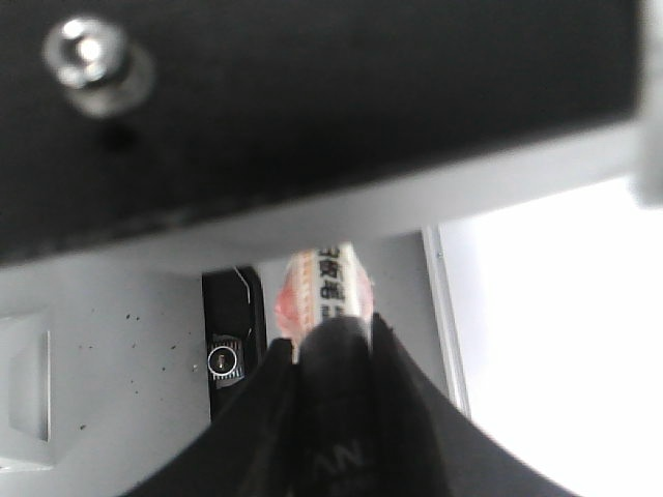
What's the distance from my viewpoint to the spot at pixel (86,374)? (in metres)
The spot at pixel (86,374) sits about 0.567 metres away.
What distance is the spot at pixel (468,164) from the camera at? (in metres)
Around 0.089 metres.
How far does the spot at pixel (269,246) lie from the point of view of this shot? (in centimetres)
About 12.1 centimetres.
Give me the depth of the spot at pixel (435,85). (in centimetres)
It's about 8.5 centimetres away.
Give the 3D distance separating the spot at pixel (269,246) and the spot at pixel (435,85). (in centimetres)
I'd say 5.5 centimetres.
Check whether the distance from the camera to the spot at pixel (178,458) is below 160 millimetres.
yes
